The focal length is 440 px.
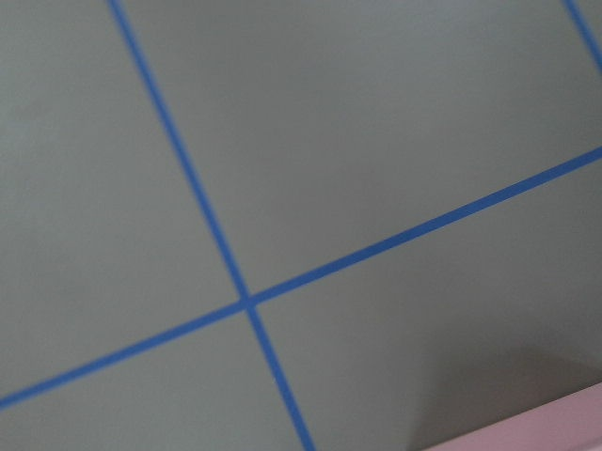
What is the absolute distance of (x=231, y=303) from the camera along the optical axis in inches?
15.81

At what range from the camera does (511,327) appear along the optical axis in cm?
39.5

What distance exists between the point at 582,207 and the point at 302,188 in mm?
257

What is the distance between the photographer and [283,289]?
15.80 inches

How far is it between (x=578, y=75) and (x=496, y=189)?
13.3 cm

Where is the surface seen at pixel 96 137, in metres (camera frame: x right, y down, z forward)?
(-0.193, -0.085, 0.412)

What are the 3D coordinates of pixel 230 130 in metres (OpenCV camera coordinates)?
(-0.066, -0.092, 0.409)

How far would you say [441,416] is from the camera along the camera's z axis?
15.45 inches

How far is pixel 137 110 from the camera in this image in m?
0.412

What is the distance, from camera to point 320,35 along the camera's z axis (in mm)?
413

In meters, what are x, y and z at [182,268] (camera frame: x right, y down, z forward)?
(-0.109, 0.037, 0.404)

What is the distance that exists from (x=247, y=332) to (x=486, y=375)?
0.719 feet

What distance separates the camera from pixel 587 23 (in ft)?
1.334

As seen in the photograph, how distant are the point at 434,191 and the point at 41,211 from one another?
0.366 metres

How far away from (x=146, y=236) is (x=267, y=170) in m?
0.128

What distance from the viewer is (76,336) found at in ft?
1.321

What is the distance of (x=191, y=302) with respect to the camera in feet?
1.320

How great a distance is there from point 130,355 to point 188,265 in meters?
0.098
